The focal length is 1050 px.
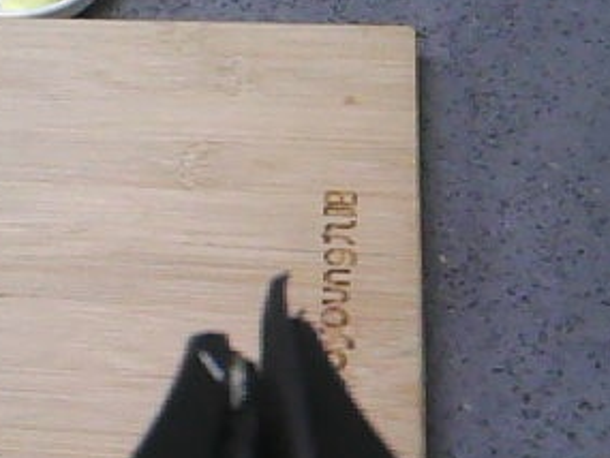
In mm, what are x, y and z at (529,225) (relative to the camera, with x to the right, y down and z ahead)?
(71, -1, 340)

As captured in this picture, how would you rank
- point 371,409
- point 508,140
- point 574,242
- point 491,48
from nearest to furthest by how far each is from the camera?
1. point 371,409
2. point 574,242
3. point 508,140
4. point 491,48

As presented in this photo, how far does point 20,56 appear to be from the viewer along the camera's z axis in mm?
373

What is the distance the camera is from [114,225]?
321 mm

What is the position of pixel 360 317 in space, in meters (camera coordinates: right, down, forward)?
(0.015, 0.024, 0.298)

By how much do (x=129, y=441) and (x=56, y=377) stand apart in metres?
0.029

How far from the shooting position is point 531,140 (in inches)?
14.38

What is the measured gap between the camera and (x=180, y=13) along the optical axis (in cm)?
41.3

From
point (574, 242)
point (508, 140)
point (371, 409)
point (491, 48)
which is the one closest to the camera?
point (371, 409)

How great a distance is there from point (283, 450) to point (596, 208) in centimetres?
27.3

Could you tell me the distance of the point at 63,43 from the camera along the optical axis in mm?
377

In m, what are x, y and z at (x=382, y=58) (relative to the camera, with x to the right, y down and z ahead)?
(0.027, -0.060, 0.369)

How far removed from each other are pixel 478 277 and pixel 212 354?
8.96 inches

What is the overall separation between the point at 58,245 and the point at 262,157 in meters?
0.070

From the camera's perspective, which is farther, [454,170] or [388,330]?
[454,170]

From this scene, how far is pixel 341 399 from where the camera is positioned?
9.8cm

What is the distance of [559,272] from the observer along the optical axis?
328 millimetres

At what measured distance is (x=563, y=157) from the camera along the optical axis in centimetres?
36.0

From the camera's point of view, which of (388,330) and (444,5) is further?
(444,5)

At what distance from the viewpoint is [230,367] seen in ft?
0.340

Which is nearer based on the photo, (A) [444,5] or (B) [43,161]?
(B) [43,161]

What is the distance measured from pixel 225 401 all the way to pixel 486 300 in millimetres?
232

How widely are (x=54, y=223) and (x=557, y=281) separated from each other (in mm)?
153
